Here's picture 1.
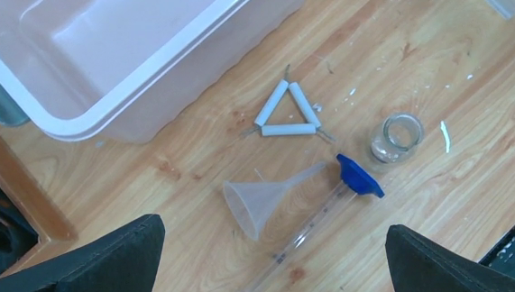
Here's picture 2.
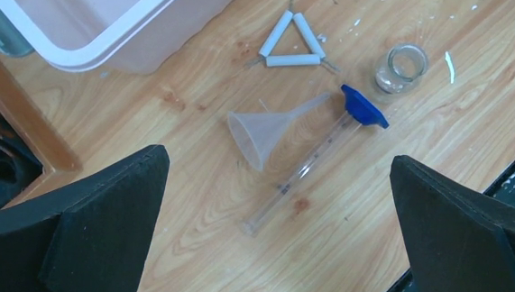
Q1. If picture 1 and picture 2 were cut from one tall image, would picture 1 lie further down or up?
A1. up

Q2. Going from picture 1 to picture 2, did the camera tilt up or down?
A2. down

